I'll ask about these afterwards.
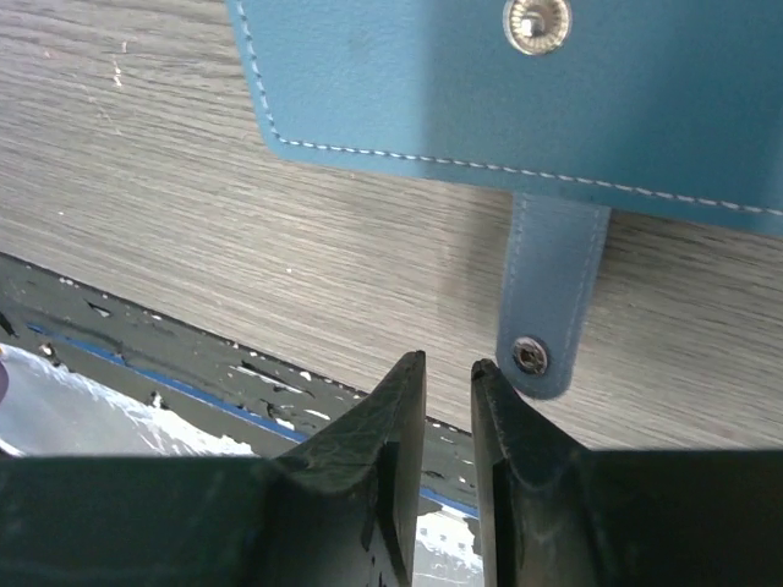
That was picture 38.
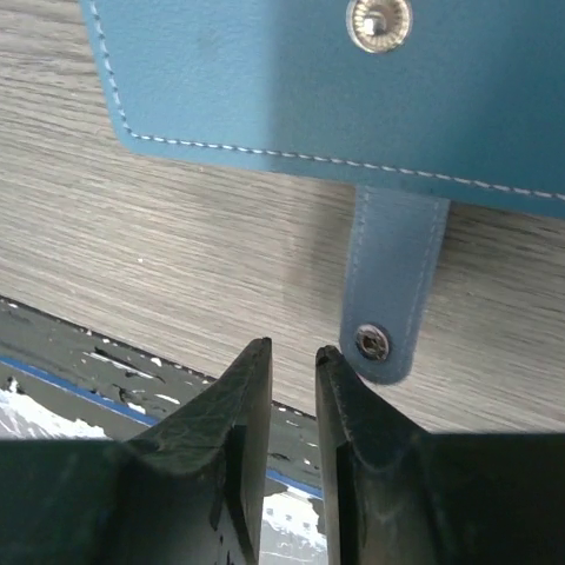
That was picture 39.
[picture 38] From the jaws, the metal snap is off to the right as seen in the photo.
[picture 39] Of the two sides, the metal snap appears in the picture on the right.
